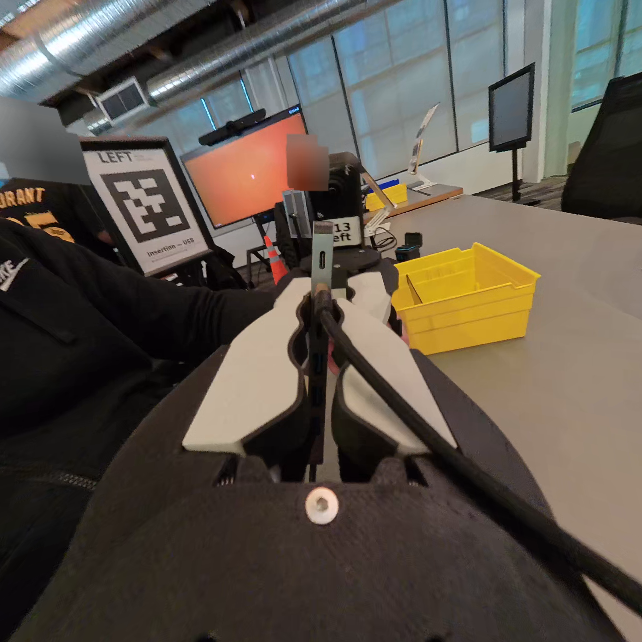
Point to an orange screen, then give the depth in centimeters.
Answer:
[243,170], 347.5 centimeters

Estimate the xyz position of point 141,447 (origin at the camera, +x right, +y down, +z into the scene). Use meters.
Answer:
(-0.041, 0.029, 0.062)

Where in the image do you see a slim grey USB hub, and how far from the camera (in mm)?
[319, 257], 125 mm

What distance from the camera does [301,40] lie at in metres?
3.866

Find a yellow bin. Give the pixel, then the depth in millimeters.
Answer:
[465, 299], 382 millimeters

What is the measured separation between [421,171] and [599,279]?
4860mm

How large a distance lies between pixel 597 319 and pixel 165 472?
0.561 metres

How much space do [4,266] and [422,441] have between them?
0.413m

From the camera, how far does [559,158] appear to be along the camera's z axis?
4037mm

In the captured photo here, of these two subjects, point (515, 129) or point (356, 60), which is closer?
point (515, 129)

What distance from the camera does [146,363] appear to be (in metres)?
0.372

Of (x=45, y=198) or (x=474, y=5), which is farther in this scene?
(x=474, y=5)

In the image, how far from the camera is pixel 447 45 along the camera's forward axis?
3.830 meters

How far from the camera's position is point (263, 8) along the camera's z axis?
3.386m

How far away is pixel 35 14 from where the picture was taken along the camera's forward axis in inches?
97.47

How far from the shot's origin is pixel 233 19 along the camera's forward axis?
346.1 centimetres

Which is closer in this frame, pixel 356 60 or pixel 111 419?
pixel 111 419

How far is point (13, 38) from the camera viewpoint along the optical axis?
8.630 ft

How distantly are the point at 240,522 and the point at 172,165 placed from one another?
87.9 centimetres

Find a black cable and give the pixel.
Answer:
(413, 416)

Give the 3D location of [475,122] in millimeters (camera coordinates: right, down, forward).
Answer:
(2406, -3094, 4199)
